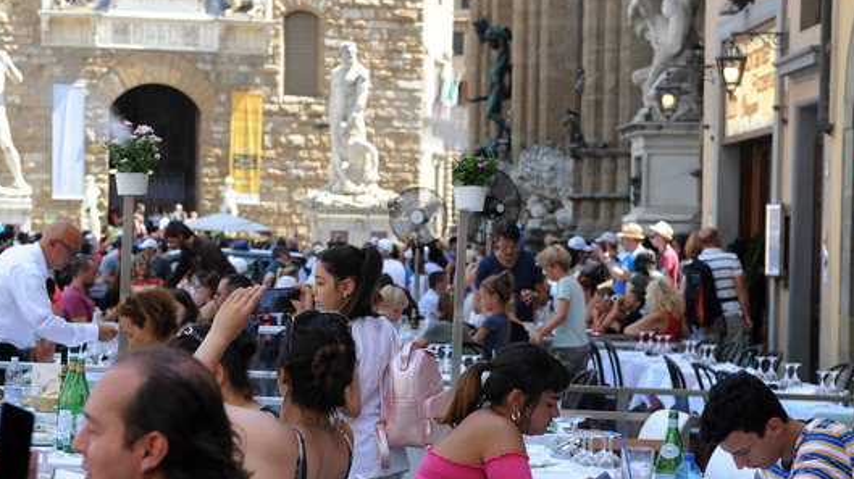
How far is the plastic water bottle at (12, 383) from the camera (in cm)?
665.6
